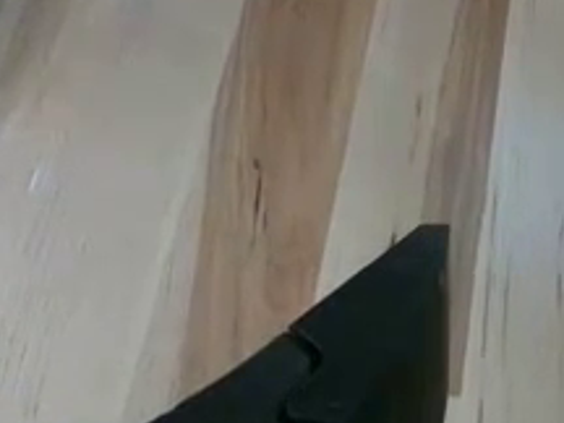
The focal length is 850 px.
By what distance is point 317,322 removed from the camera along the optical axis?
8.0cm

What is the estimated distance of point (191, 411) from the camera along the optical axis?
0.067 meters

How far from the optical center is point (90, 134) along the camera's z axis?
0.286m

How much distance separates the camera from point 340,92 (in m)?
0.275

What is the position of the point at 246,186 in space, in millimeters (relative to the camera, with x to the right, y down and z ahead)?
(-10, -8, 270)

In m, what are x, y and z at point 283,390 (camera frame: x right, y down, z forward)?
(0.000, 0.013, 0.068)

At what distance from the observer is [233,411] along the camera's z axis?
6.5cm

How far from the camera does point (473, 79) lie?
268mm

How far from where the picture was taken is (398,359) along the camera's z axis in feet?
0.235

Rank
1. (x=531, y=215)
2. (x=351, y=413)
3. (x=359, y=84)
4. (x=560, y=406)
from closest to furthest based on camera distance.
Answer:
(x=351, y=413)
(x=560, y=406)
(x=531, y=215)
(x=359, y=84)

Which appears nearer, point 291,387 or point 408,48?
point 291,387

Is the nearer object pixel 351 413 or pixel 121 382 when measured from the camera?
pixel 351 413

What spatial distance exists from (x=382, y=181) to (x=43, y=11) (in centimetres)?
13.3

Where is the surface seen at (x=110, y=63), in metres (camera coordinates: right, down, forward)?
(-0.054, -0.049, 0.295)

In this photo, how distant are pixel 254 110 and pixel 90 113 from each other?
52 mm

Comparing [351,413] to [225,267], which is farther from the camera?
[225,267]

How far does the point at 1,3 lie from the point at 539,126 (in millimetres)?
186

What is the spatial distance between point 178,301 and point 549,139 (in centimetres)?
12.0

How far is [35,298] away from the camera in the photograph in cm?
26.9

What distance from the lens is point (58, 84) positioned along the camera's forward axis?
0.968 ft

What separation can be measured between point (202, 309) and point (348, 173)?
0.058 m

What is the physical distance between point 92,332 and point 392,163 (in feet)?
0.320

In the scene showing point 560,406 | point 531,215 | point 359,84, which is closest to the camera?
point 560,406
